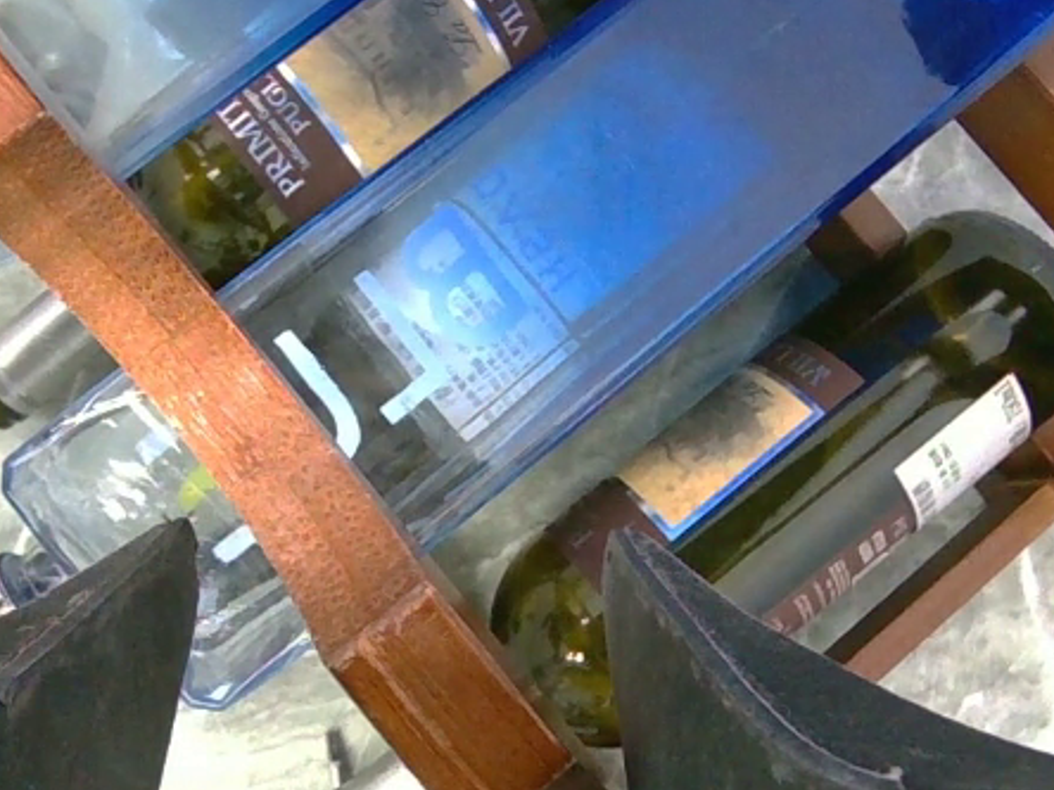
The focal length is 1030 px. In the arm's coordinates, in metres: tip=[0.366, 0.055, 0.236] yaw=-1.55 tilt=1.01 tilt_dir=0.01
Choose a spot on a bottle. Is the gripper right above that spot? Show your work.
Bottle: pixel (872, 413)
Spot straight below the gripper: (394, 549)
Gap right in the image ≈ 0.136 m
Gap up in the image ≈ 0.042 m
Image right, in the arm's axes = (cos(yaw), sin(yaw)) = (cos(-1.55), sin(-1.55)) = (0.021, -1.000)
Image up, in the arm's axes = (-sin(yaw), cos(yaw)) = (1.000, 0.021)
Move = gap right × image right + gap up × image up = 0.136 × (0.021, -1.000) + 0.042 × (1.000, 0.021) = (0.045, -0.135) m
Target = tip + move = (0.366, 0.055) + (0.045, -0.135) = (0.411, -0.080) m
Length of the move = √(0.045² + (-0.135)²) = 0.142 m
Lined up (within 0.02 m)? 0.142 ≥ 0.02, so no
